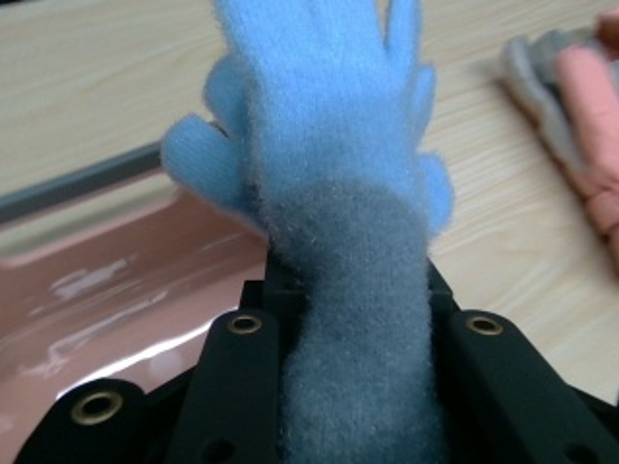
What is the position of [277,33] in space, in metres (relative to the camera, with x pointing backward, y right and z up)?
(-0.088, -0.007, 0.042)

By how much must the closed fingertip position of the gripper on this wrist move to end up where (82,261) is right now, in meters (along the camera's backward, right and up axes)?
(-0.074, -0.111, -0.006)

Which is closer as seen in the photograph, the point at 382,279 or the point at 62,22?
the point at 382,279

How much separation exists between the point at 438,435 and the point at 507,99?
12.99 inches

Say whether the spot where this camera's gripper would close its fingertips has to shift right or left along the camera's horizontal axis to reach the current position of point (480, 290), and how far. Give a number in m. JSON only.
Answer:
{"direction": "right", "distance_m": 0.095}

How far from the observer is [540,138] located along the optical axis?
0.32 meters

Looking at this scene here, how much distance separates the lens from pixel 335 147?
87mm

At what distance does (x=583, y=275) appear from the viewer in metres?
0.27

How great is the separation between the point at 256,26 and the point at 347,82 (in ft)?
0.07

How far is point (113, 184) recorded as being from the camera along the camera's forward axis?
16.3cm

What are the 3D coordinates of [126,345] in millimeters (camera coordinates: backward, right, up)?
(-212, -93, -58)

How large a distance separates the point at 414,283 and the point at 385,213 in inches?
0.57

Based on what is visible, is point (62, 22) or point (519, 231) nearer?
point (519, 231)

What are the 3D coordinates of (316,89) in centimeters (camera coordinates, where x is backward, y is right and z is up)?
(-8.9, 0.1, 3.0)

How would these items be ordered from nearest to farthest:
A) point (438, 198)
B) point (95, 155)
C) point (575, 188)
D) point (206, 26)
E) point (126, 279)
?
point (438, 198) < point (126, 279) < point (95, 155) < point (575, 188) < point (206, 26)

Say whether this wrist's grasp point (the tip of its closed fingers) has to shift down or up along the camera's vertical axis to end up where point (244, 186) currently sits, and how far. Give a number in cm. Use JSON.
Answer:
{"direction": "up", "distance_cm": 1.9}

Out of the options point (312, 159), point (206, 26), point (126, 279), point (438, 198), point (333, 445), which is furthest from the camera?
point (206, 26)

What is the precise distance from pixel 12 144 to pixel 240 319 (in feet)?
0.89

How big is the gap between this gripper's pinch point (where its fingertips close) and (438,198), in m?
0.03

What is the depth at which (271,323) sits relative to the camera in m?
0.07

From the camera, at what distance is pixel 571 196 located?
29.5 cm

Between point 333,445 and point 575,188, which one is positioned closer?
point 333,445

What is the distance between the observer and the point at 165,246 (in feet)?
0.70

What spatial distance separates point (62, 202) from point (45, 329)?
8.7cm

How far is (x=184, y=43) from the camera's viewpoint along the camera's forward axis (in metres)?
0.32

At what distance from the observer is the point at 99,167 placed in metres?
0.16
